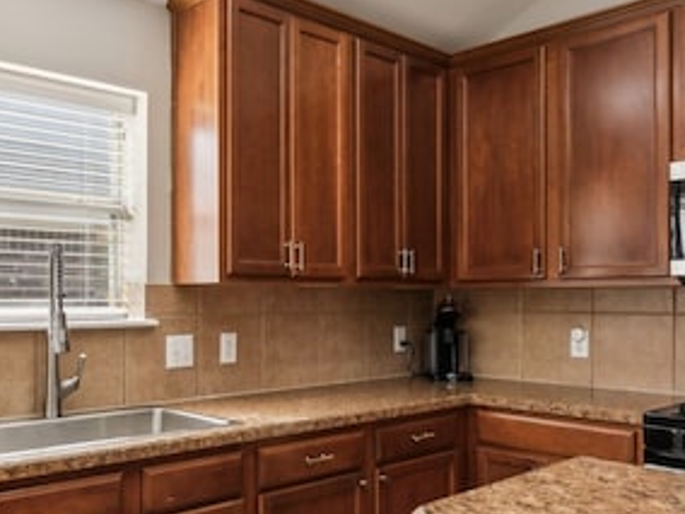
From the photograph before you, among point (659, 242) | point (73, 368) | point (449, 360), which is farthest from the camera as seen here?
point (449, 360)

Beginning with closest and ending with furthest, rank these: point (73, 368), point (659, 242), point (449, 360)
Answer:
point (73, 368), point (659, 242), point (449, 360)

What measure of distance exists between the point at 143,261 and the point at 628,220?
5.96ft

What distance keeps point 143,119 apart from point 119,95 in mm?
121

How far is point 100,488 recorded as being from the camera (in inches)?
76.0

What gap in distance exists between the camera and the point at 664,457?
2.59m

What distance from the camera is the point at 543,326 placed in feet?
11.7

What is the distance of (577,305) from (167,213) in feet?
6.01

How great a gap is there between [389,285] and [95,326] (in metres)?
1.26

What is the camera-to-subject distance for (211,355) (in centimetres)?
291

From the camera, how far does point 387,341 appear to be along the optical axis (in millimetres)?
3670

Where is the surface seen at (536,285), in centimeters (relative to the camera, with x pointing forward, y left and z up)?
(325, -78, -12)

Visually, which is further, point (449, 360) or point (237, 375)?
point (449, 360)

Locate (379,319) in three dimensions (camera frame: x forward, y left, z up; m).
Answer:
(3.63, -0.16, -0.30)

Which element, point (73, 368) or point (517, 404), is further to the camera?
point (517, 404)

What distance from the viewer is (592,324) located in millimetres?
3427

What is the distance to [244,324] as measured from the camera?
3.03 m

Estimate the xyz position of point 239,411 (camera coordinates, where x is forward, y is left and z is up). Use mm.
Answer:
(2633, 363, -539)

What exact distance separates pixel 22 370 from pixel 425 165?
190cm

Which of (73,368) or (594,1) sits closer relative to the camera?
(73,368)

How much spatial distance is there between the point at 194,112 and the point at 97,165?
1.30 feet

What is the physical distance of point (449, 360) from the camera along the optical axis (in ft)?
11.9

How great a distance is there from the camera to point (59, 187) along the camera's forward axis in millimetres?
2576
